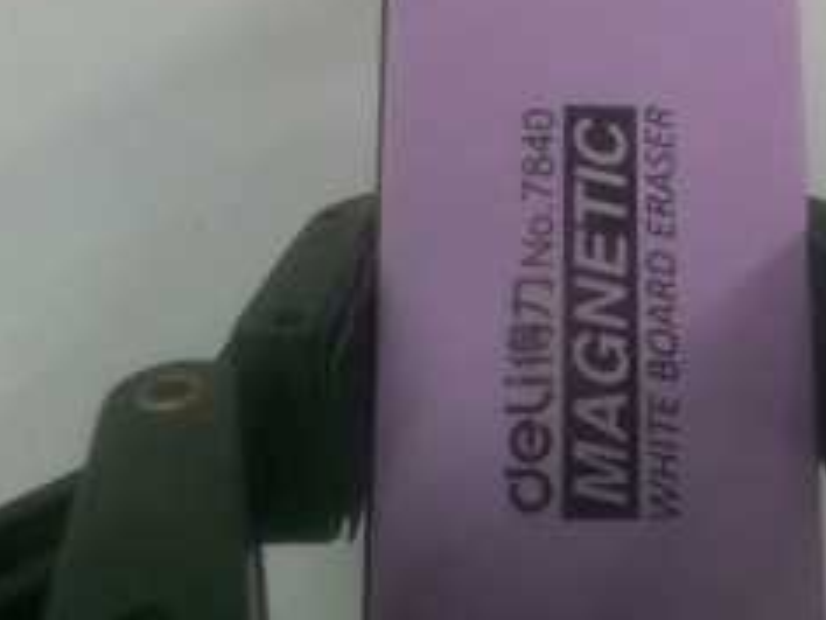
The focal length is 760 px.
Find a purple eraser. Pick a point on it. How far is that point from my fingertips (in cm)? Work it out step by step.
Where the fingertips would meet: pixel (576, 246), depth ≈ 11.2 cm
Purple eraser: pixel (589, 218), depth ≈ 8.5 cm
Ahead = object depth - fingertip depth = 8.5 - 11.2 = -2.7 cm
Right of the fingertips ≈ -0.1 cm
Down from the fingertips ≈ -0.5 cm
Distance = √(ahead² + right² + down²) = √((-2.7)² + (-0.1)² + (-0.5)²) = 2.7 cm
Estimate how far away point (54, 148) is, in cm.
16.5
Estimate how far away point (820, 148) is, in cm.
17.8
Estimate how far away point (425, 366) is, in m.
0.081
